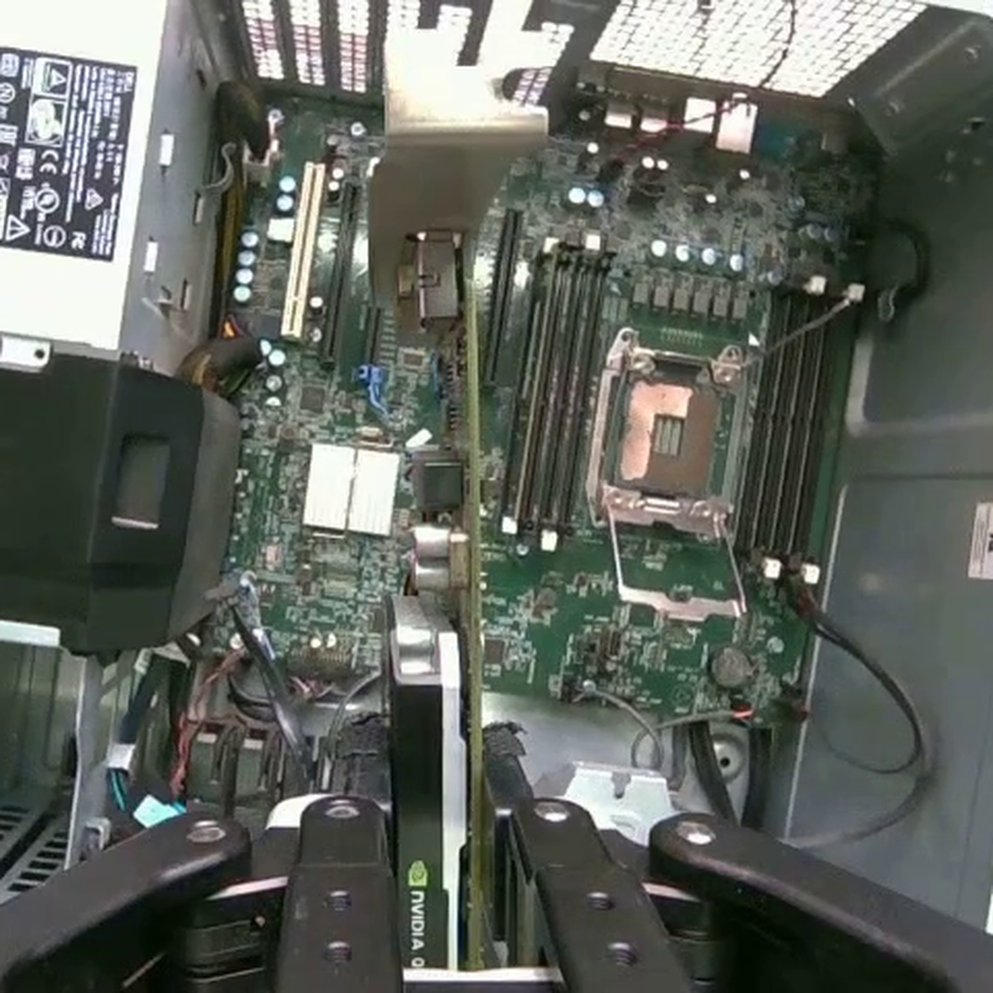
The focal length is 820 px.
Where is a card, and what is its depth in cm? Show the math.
Position in the image: (425, 830)
Opposite edges: (389, 783), (465, 779)
Size in the image = √((465 - 389)² + (783 - 779)²) = 76 px
Actual size ≈ 1.2 cm
Distance = focal length · actual size / size in the image = 820 · 1.2 / 76 = 12.9 cm
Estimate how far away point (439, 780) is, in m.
0.127
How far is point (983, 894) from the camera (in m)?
0.290
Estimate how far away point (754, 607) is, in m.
0.425
